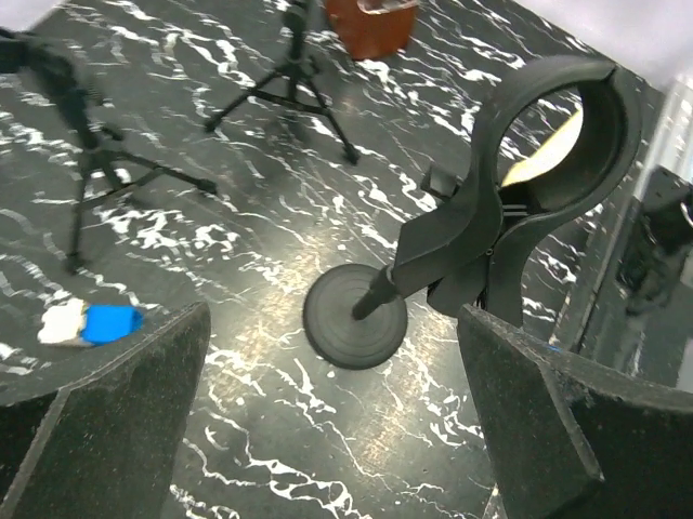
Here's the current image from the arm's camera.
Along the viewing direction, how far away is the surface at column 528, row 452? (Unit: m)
0.096

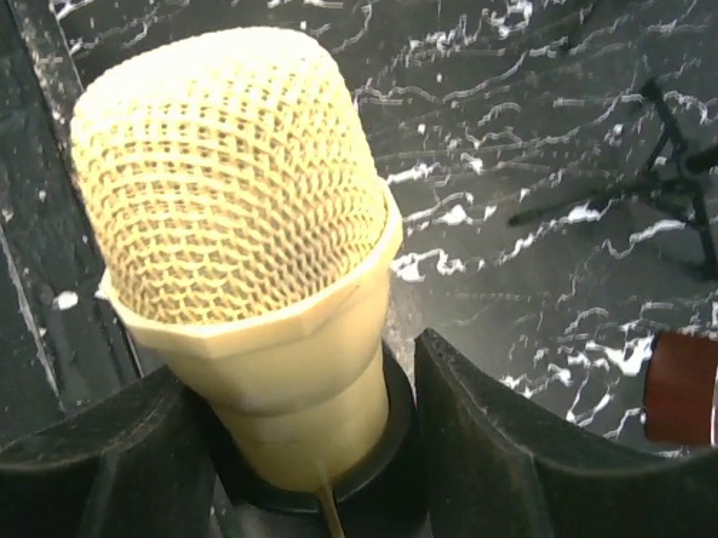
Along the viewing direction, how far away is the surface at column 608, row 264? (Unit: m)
0.485

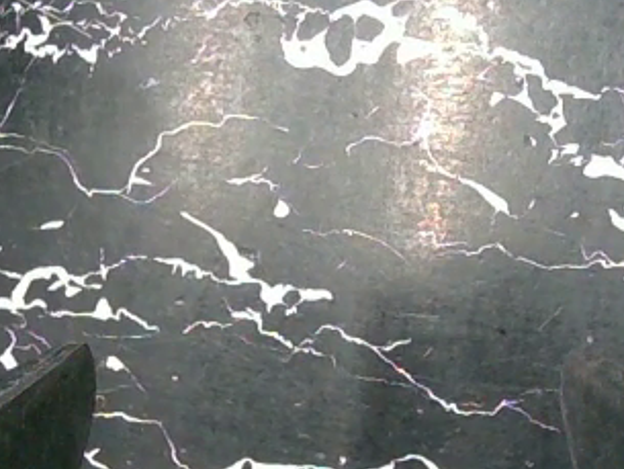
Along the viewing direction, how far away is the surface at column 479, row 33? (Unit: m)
0.268

